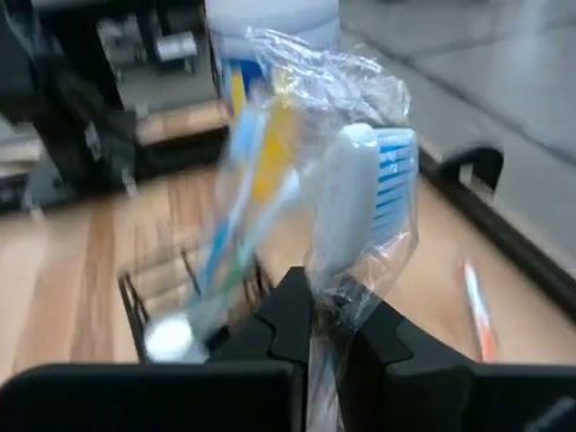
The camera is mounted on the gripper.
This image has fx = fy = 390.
Along the camera's viewing axis, the surface at 263,167 is 19.9 centimeters out.
The depth of the surface at 439,90 is 263.4 centimeters.
The surface at 359,282 lies at a distance from the surface at 244,259 of about 13.2 centimeters.
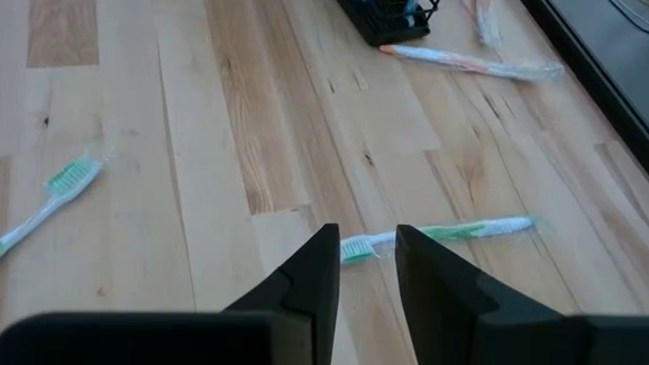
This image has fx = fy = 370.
Along the camera's viewing axis, the surface at 317,286 is 6.8 centimeters out.
The depth of the surface at 186,29 is 31.8 centimeters.
The surface at 152,74 lies at a distance from the surface at 84,17 of about 8.0 centimeters.
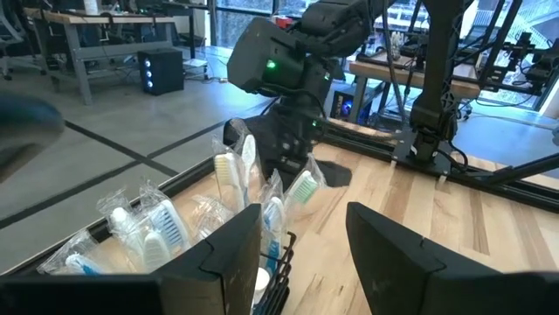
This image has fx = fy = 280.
Along the camera's viewing axis, the surface at 260,21 is 28.9 centimeters out.
The depth of the surface at 514,252 is 44.3 centimeters.
The surface at 217,134 lies at a distance from the surface at 54,24 of about 215.1 centimeters.
